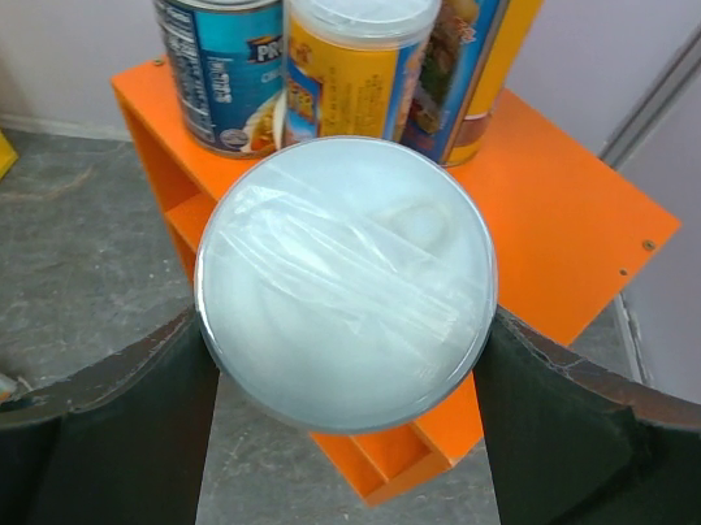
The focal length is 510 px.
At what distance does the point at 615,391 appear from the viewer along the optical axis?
0.08 m

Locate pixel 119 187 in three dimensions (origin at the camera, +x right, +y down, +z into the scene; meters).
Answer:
(-0.333, -0.108, 0.727)

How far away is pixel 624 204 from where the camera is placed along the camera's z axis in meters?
0.35

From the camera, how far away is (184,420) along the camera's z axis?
10.9cm

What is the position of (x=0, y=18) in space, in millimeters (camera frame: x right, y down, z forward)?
(-426, -297, 611)

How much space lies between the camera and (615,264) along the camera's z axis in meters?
0.33

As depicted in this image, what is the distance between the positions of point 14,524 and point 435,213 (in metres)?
0.10

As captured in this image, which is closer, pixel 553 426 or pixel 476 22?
pixel 553 426

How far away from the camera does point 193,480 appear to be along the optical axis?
0.12 meters

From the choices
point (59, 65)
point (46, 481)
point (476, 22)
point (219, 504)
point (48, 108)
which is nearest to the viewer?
point (46, 481)

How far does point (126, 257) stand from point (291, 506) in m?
0.38

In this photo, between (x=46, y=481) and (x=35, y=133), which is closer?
(x=46, y=481)

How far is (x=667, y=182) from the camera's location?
68.2 centimetres

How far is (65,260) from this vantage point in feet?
2.18

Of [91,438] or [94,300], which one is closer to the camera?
[91,438]

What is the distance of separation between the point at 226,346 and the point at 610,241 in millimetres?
296

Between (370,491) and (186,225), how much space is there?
13.43 inches

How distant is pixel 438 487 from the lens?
1.883 ft

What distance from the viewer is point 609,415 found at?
70mm

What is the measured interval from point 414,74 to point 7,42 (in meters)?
0.65

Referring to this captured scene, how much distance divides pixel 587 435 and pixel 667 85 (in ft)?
2.42

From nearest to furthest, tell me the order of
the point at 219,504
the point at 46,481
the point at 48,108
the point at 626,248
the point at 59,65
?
the point at 46,481 < the point at 626,248 < the point at 219,504 < the point at 59,65 < the point at 48,108

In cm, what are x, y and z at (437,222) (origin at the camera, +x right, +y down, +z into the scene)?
(2.2, -1.0, 12.5)
